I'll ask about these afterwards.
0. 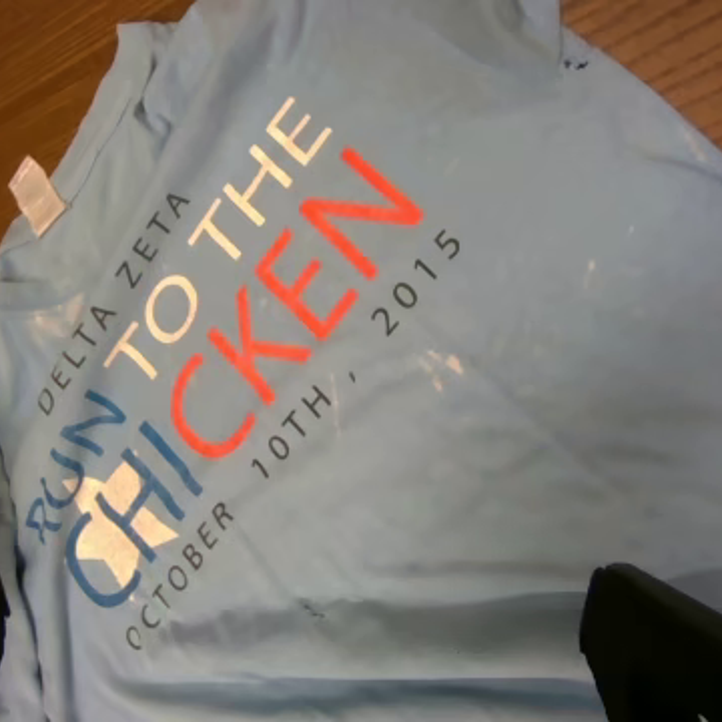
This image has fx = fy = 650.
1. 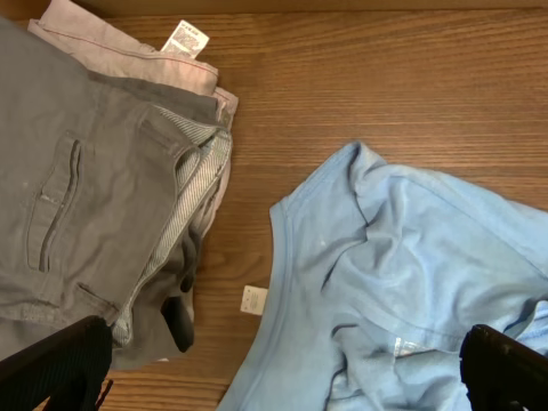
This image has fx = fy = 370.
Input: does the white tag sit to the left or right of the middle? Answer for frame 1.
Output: left
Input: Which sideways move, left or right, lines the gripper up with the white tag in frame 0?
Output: left
